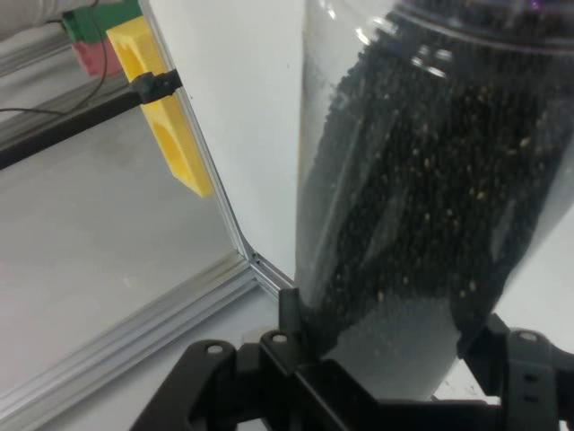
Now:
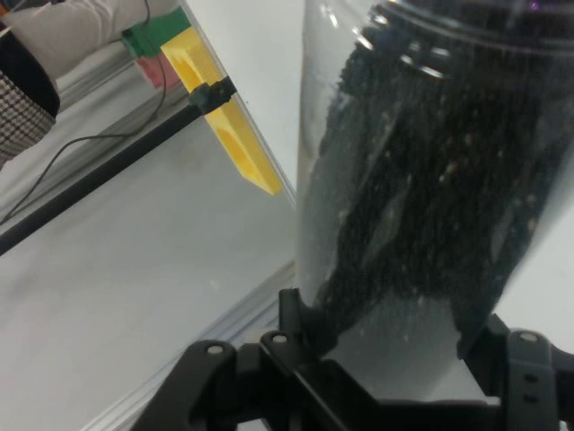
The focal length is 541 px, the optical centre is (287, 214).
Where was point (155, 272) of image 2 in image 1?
[64, 263]
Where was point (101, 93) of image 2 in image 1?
[30, 72]
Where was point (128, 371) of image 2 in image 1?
[21, 363]
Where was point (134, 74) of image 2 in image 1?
[68, 58]
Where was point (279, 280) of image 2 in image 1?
[197, 284]
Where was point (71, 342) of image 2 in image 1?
out of view
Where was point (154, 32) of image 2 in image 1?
[99, 18]
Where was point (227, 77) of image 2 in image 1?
[174, 70]
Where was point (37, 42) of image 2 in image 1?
out of view
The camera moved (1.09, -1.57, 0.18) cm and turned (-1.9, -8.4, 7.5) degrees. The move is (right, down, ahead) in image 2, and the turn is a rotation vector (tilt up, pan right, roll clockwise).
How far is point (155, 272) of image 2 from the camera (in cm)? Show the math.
Match in image 1: (64, 263)
Lens distortion: small
Corrected for the turn = (64, 263) rotated by (1.9, 8.4, -7.5) degrees = (159, 265)
Shift in y = 265 - 272 = -7 px, too small to triangulate
Depth: about 120.6 cm
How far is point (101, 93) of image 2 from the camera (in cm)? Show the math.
Match in image 1: (30, 72)
Lens distortion: small
Corrected for the turn = (30, 72) rotated by (1.9, 8.4, -7.5) degrees = (103, 90)
Shift in y = 90 - 93 = -3 px, too small to triangulate
Depth: about 235.6 cm
